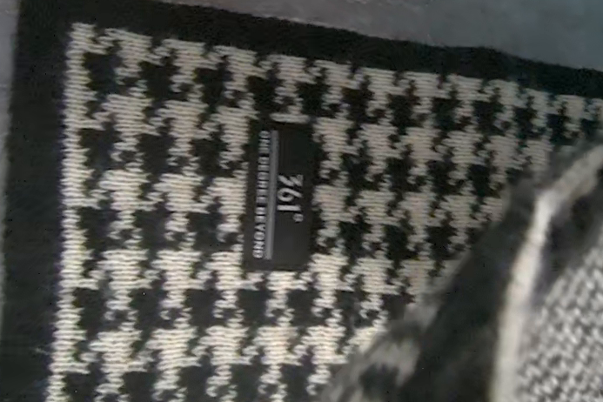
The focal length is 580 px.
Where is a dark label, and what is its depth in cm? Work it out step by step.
Location: (279, 220)
Edges: (247, 195), (311, 197)
Apparent size = √((311 - 247)² + (197 - 195)²) = 64 px
Physical size ≈ 2.7 cm
Distance = focal length · physical size / apparent size = 580 · 2.7 / 64 = 24.5 cm
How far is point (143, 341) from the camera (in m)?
0.221
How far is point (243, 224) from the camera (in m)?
0.235
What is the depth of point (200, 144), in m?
0.232
